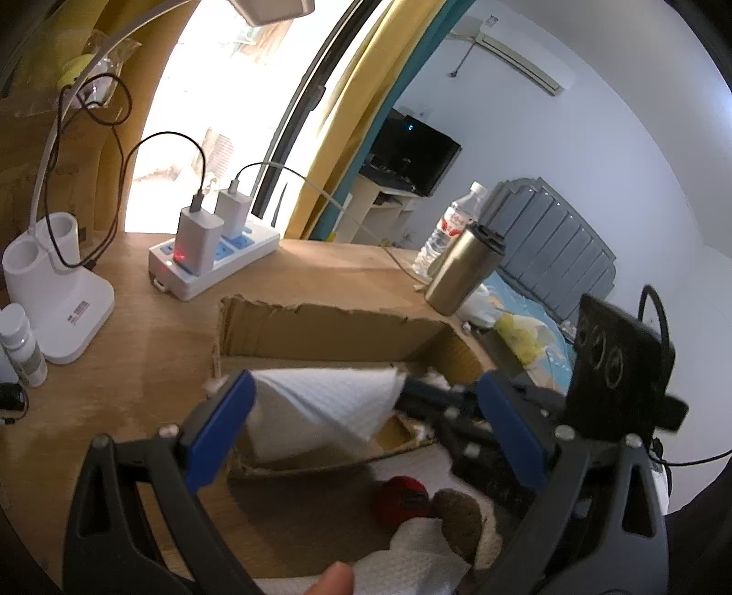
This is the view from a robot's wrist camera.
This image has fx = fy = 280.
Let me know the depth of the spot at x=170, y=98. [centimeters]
Looks like 101.6 cm.

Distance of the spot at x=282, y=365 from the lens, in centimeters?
24.8 cm or so.

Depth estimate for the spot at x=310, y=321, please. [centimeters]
Depth: 23.5 cm.

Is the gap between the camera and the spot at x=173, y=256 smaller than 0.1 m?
No

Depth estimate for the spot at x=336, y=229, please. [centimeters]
Looks like 137.8 cm.

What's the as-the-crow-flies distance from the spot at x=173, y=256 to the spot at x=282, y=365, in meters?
approx 0.162 m

